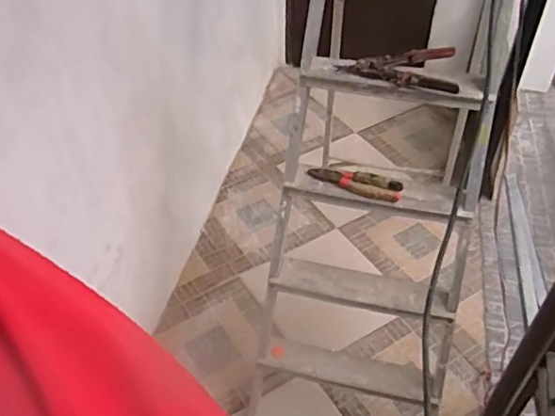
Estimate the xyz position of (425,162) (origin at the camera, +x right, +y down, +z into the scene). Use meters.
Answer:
(0.642, -0.198, 2.444)

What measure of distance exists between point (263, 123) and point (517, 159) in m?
1.13

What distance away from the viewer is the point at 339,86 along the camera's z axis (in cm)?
111.3

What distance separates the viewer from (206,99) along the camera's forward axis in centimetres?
232.0

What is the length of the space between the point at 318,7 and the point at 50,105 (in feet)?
1.75

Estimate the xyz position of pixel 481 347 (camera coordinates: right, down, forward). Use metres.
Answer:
(0.623, 0.428, 1.723)

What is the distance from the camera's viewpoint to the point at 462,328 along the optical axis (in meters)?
1.78

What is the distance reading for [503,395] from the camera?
1477 millimetres

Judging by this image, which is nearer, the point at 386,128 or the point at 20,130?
the point at 20,130

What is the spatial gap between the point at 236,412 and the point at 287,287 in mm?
388

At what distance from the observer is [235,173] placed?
7.811 feet

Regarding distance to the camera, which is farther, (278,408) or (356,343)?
(356,343)

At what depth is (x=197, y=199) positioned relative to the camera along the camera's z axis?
216.4 cm

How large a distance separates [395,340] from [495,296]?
39.4cm

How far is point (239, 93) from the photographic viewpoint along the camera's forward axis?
2597 millimetres

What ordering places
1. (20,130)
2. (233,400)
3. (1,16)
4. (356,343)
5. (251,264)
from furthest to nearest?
(251,264) → (356,343) → (233,400) → (20,130) → (1,16)

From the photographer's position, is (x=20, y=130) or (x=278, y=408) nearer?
(x=20, y=130)

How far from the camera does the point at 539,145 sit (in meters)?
2.58

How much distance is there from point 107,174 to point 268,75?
1743 millimetres

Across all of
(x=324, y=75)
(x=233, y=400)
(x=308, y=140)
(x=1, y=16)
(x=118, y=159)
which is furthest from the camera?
(x=308, y=140)

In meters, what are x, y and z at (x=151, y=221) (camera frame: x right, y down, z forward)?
(-0.355, 0.038, 1.584)

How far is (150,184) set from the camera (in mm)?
1516

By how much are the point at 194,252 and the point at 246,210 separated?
0.29 metres
